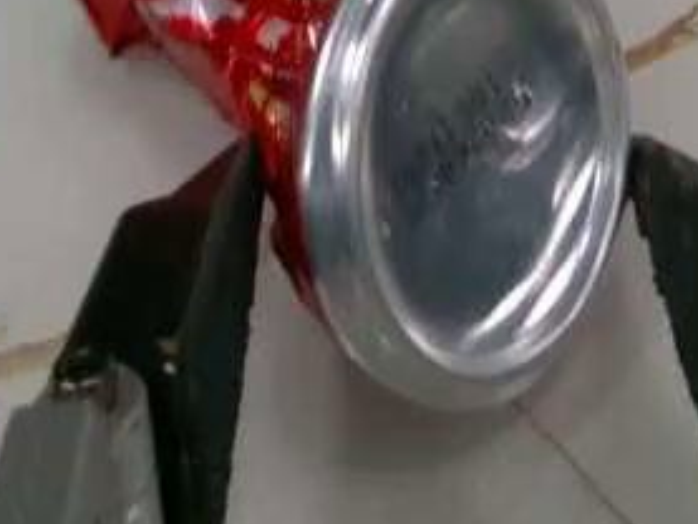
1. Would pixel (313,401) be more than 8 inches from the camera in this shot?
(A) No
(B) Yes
(A) No
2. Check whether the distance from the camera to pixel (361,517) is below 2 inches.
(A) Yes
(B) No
(B) No
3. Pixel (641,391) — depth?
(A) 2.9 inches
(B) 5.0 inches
(B) 5.0 inches
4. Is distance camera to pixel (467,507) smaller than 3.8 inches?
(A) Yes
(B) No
(B) No
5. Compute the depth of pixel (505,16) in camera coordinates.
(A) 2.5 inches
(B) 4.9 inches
(B) 4.9 inches
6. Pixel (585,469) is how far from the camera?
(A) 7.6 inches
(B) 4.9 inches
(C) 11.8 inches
(B) 4.9 inches
